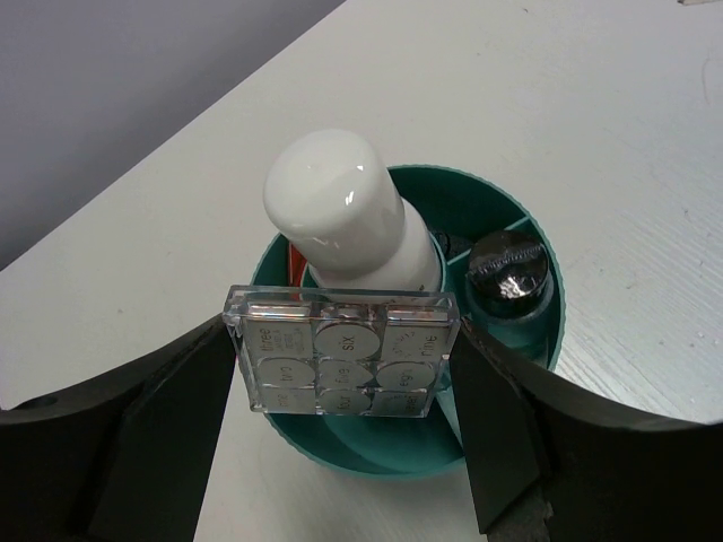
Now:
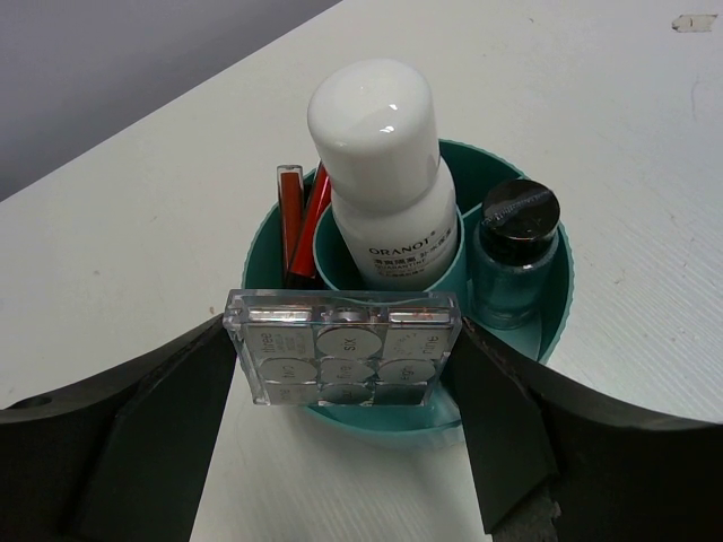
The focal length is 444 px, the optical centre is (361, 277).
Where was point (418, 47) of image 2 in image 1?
[411, 53]
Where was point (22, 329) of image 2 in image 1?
[57, 371]
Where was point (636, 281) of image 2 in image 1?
[649, 285]
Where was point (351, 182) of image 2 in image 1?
[317, 253]
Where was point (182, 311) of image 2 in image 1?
hidden
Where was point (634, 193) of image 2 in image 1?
[643, 189]
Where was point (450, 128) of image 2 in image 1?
[447, 136]
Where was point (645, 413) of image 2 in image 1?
on the gripper
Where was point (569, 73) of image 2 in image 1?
[568, 65]
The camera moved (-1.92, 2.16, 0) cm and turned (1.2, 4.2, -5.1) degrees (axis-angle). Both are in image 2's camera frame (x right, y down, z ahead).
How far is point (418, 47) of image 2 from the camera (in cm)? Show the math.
In image 1: (411, 53)
Lens distortion: small
Corrected for the turn = (411, 53) rotated by (-1.2, -4.2, 5.1) degrees = (397, 70)
Shift in y = 70 - 47 = 23 px
Pixels from centre = 70 - 277 = -207 px
Depth = (focal length × move down - pixels from centre × move ahead) / shift = (444 × 2.16 - (-207) × 0) / 23 = (959.04 - 0) / 23 = 959.04 / 23 = 41.7 cm
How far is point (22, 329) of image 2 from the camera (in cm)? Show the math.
In image 1: (57, 371)
Lens distortion: small
Corrected for the turn = (57, 371) rotated by (-1.2, -4.2, 5.1) degrees = (-3, 356)
Shift in y = 356 - 329 = 27 px
Pixels from centre = 356 - 277 = 79 px
Depth = (focal length × move down - pixels from centre × move ahead) / shift = (444 × 2.16 - 79 × 0) / 27 = (959.04 - 0) / 27 = 959.04 / 27 = 35.5 cm
